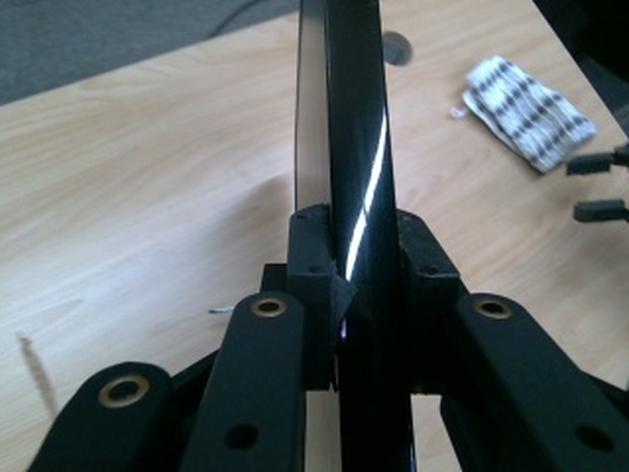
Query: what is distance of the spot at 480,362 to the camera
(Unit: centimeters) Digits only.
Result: 6.4
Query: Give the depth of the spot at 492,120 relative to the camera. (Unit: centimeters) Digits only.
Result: 50.5
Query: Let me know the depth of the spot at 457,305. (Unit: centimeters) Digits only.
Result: 7.6
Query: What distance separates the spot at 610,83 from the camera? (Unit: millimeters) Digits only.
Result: 1334
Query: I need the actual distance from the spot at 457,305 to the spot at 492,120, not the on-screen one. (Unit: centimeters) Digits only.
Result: 49.0
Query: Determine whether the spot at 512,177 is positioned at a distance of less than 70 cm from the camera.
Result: yes
